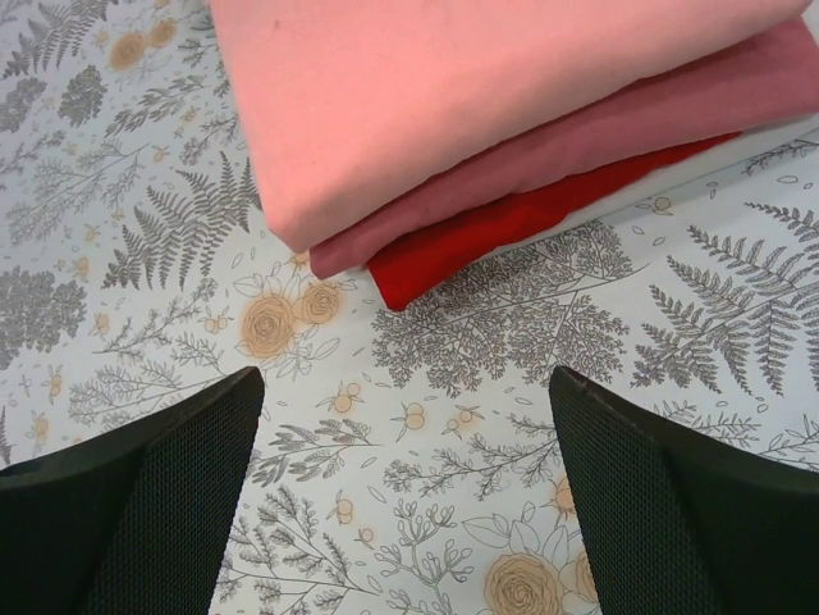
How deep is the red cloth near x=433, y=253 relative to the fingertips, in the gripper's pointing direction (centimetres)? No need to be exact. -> The red cloth: 10 cm.
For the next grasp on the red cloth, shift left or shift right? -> That's right.
